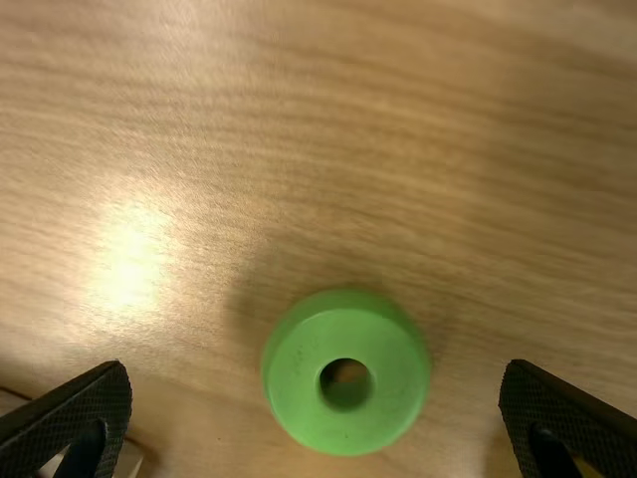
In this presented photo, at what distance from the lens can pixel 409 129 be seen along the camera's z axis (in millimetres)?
125

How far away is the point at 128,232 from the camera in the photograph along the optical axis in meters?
0.130

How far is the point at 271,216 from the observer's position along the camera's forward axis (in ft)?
0.422

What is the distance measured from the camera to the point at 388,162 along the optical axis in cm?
12.6

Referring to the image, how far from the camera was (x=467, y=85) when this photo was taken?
0.123 meters

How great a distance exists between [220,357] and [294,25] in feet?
0.370

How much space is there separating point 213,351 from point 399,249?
7.3cm

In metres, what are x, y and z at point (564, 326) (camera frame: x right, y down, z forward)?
(0.088, 0.030, 0.133)

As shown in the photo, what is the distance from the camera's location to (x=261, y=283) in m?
0.132

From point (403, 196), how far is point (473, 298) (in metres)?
0.043

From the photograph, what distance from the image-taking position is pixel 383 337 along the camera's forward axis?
11.4 centimetres

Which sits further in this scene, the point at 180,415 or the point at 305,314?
the point at 180,415

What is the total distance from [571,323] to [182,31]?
6.39 inches

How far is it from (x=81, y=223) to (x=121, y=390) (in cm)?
6.5

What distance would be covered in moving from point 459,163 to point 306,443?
101 millimetres

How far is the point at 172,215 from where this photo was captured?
5.08 inches

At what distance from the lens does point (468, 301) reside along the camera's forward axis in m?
0.132

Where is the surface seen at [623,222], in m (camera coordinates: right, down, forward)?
(0.104, -0.006, 0.128)

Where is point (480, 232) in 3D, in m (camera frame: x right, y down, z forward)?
(0.056, -0.003, 0.129)
